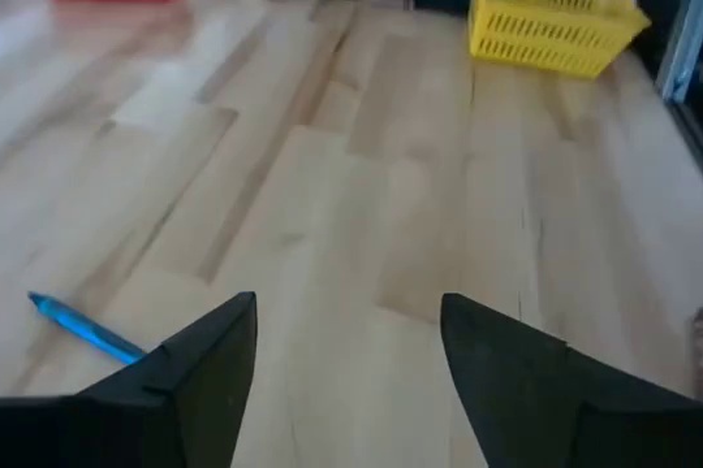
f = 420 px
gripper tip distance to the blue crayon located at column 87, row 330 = 15 centimeters
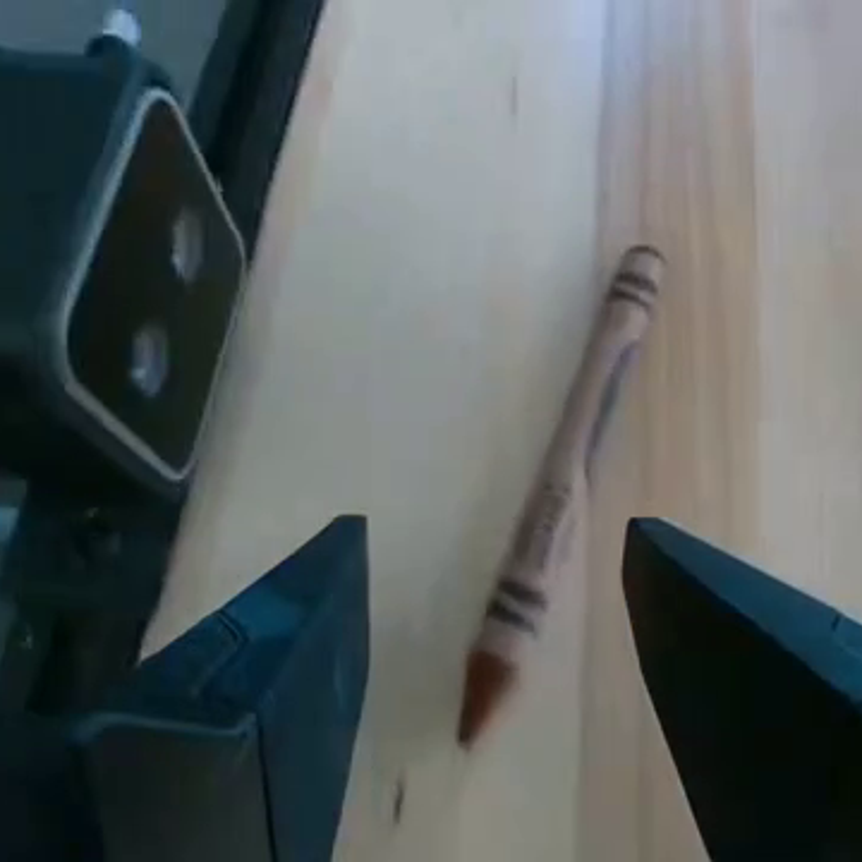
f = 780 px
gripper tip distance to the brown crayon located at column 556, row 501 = 2 centimeters
